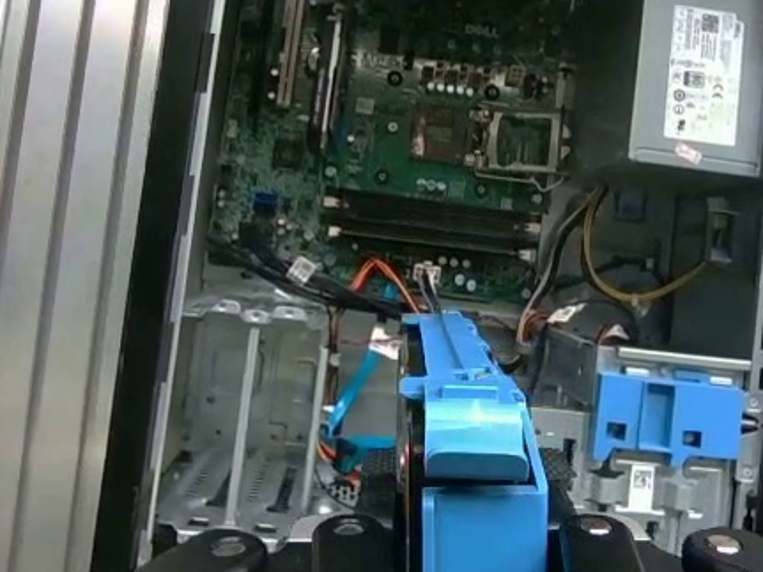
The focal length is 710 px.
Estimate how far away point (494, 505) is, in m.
0.117
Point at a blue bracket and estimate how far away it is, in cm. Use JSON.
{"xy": [684, 417], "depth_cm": 37.7}
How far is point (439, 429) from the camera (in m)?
0.124
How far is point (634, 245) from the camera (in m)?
0.547
